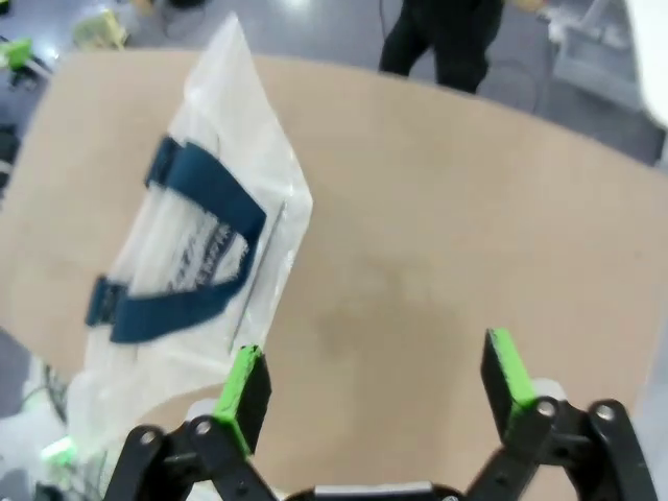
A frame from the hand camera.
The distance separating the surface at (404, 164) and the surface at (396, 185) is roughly 0.032 m.
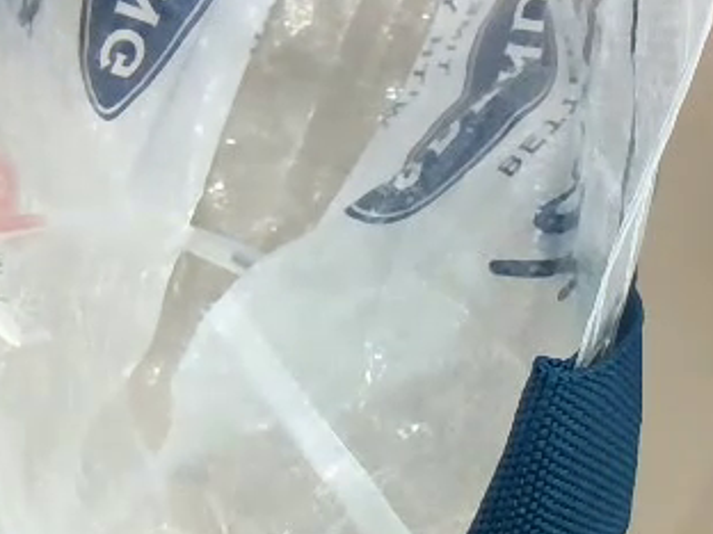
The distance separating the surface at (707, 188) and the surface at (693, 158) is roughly 0.013 m.
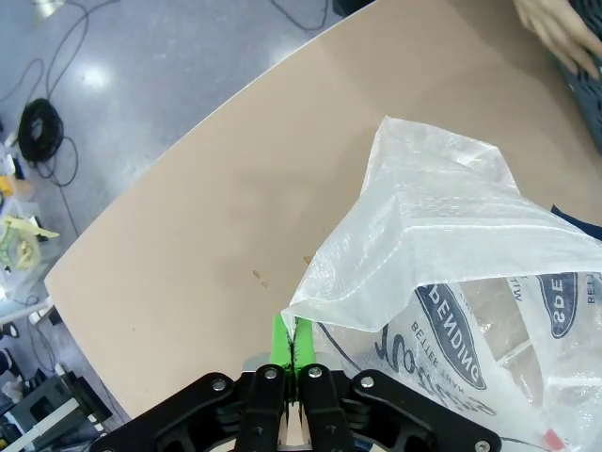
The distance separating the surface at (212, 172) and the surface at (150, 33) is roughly 1.311 m.
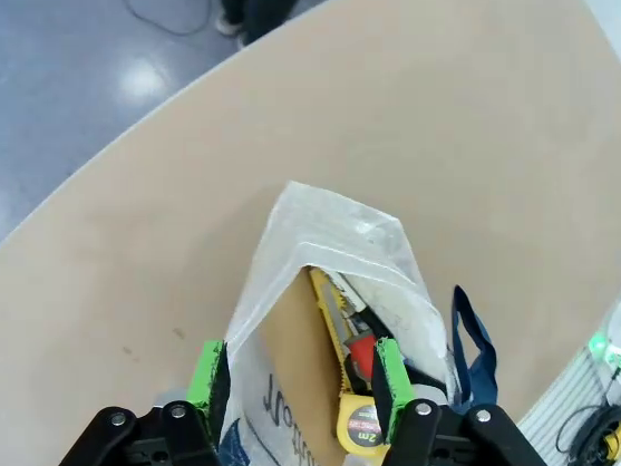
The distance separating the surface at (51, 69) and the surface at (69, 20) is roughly 0.192 m.
